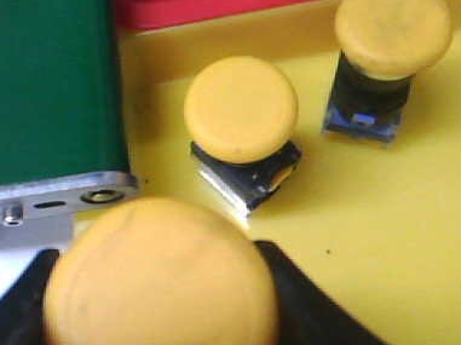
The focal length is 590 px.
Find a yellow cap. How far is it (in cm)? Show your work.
Location: (161, 317)
Edges: (45, 315), (276, 315)
Apparent size = 276 - 45 = 231 px
Physical size ≈ 3.5 cm
Depth = focal length * physical size / apparent size = 590 * 3.5 / 231 = 8.9 cm
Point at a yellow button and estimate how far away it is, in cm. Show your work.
Location: (392, 21)
Edges: (343, 51), (443, 1)
Apparent size = sqrt((443 - 343)^2 + (51 - 1)^2) = 112 px
Physical size ≈ 3.5 cm
Depth = focal length * physical size / apparent size = 590 * 3.5 / 112 = 18.4 cm
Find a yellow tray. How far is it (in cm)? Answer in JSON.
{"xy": [416, 230], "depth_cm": 24.9}
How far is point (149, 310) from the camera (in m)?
0.09
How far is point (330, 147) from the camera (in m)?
0.27
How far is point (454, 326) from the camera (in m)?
0.23
